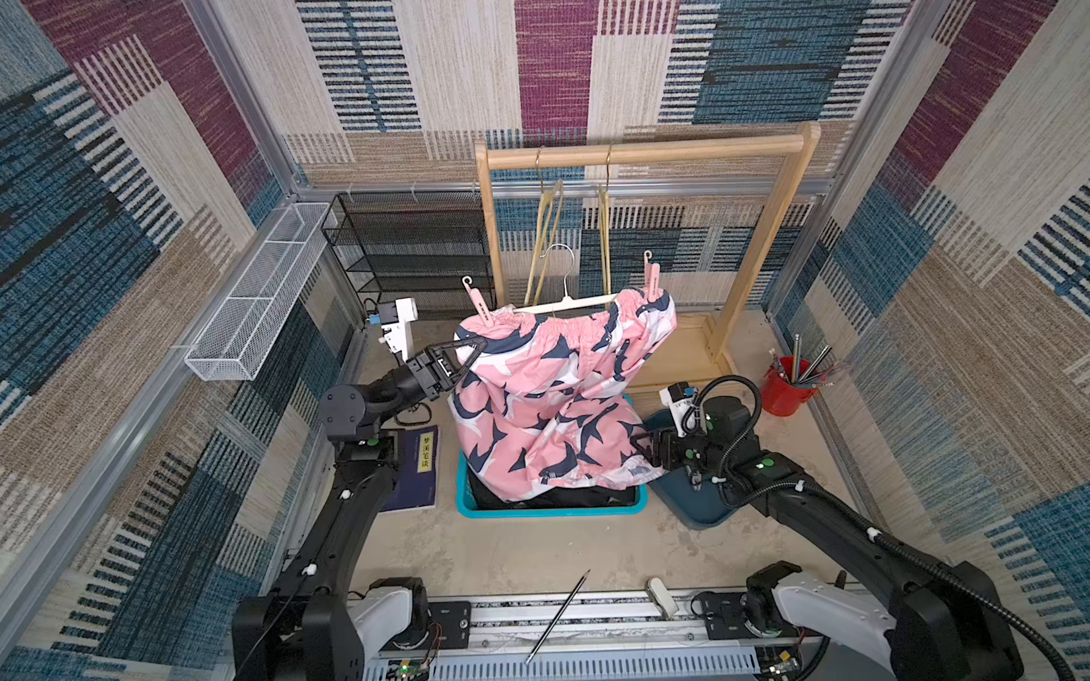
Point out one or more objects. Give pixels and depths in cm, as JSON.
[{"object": "aluminium base rail", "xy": [616, 635], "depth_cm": 74.2}, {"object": "thin metal rod", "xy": [560, 614], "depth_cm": 76.1}, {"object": "small white block", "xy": [657, 589], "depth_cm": 75.3}]
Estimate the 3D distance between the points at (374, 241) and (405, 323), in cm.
60.1
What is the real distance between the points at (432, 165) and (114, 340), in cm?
61.9
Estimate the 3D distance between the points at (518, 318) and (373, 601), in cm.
43.9
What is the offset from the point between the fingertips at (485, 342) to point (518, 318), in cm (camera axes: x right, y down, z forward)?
4.8, -3.5, -0.6
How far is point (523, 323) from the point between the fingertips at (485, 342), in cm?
6.2
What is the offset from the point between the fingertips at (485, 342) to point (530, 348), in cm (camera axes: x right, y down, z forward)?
6.5, 0.8, 0.6
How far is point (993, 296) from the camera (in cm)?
63.7
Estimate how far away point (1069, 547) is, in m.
0.558
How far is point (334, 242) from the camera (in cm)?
90.8
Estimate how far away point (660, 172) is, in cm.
96.0
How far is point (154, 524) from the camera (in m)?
0.617
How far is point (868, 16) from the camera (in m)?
0.739
